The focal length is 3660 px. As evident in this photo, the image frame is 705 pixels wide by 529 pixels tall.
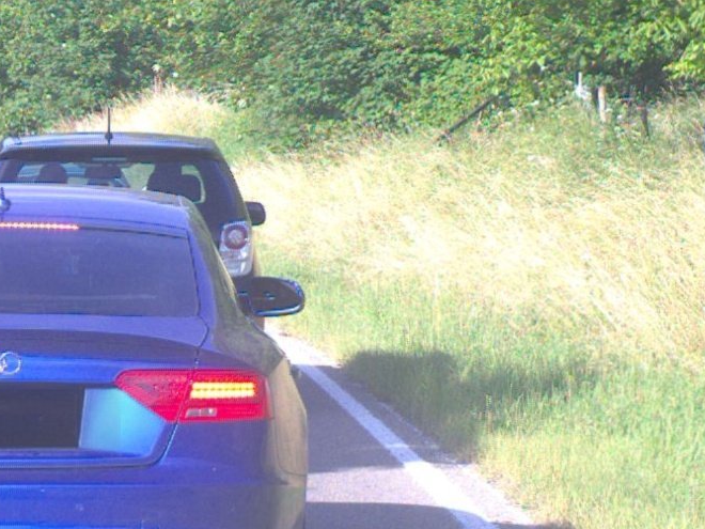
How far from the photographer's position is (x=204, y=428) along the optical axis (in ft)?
32.5

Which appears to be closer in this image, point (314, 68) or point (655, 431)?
point (655, 431)

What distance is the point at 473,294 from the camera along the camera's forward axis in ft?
96.7

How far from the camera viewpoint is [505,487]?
1675 centimetres

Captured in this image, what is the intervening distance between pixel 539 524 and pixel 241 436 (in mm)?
5367

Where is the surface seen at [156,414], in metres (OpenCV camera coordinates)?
(-0.53, 0.40, 9.86)

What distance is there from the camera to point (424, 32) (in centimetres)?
5118

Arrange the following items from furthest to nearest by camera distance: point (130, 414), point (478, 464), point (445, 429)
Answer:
point (445, 429)
point (478, 464)
point (130, 414)

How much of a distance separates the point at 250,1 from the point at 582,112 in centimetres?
2288

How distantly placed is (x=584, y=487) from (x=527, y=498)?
747 mm

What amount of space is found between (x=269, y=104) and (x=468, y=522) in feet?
180

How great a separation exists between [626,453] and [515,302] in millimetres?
11007

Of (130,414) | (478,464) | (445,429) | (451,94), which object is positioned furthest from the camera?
(451,94)

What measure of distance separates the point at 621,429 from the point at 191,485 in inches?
339

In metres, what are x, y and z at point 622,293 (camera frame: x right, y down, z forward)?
(1.91, 0.20, 26.11)

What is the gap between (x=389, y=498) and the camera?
16093mm

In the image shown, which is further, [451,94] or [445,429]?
[451,94]

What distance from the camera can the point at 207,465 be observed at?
989 centimetres

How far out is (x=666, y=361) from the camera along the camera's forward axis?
20853 mm

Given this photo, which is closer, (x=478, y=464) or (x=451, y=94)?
(x=478, y=464)

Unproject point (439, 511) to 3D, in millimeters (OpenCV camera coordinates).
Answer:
(368, 1034, 15548)

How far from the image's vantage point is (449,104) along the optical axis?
198 ft

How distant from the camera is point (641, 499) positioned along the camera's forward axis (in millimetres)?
14731
